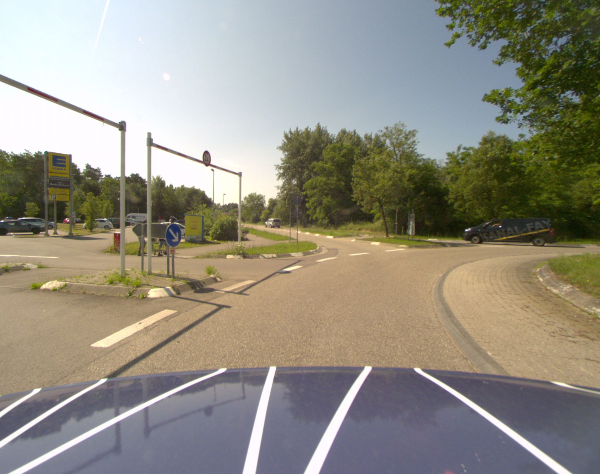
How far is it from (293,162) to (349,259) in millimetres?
43131

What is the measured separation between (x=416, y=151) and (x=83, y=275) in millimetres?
33384

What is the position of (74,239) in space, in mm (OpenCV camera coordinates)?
(-19185, 259, 22112)

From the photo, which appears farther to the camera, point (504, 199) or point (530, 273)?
point (504, 199)

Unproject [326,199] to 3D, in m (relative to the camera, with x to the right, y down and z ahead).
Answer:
(3.78, -5.82, 43.82)

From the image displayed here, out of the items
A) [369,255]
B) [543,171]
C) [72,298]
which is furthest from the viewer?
[369,255]

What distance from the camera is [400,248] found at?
696 inches

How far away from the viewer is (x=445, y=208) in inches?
1201

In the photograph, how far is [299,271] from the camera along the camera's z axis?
961cm

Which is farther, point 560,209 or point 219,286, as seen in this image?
point 560,209

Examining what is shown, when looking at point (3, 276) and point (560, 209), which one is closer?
point (3, 276)

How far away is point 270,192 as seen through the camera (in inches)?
2353

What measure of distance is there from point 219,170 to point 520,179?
83.4 feet

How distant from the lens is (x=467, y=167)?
1025 inches

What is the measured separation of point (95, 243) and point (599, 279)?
84.0 feet

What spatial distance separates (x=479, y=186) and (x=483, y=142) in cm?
429

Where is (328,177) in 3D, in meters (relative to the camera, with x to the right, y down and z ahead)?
(4.18, -9.58, 45.37)

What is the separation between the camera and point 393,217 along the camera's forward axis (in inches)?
1446

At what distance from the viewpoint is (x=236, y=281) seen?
804 centimetres

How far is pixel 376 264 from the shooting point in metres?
11.6

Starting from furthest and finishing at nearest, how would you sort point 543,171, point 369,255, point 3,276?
point 369,255, point 3,276, point 543,171

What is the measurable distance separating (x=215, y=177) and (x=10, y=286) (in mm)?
28937

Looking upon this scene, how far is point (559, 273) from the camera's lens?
768 centimetres
